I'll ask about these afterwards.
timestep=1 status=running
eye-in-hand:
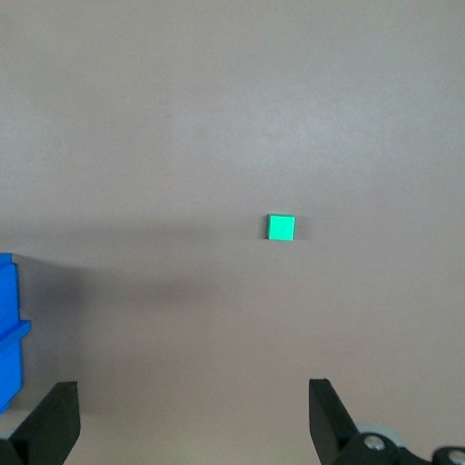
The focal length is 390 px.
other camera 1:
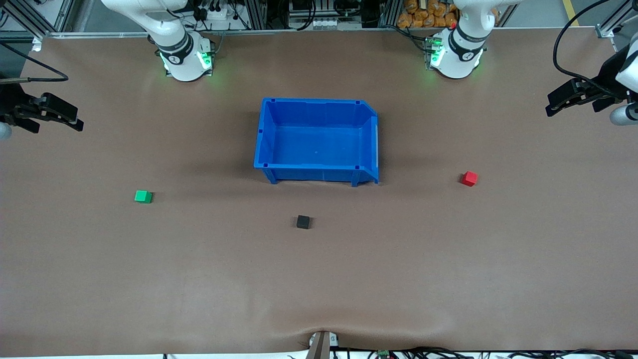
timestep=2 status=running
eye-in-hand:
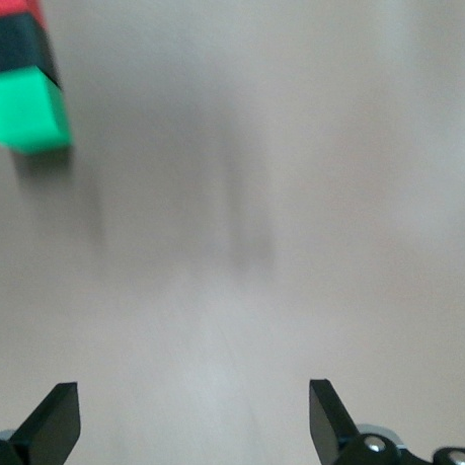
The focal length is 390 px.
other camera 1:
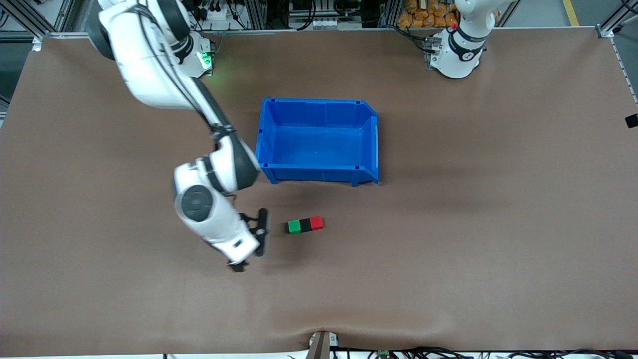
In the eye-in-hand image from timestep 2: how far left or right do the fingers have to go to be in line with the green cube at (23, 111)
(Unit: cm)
About 10 cm left.
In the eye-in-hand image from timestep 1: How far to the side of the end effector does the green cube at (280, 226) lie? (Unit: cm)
Best guess: 10 cm right.
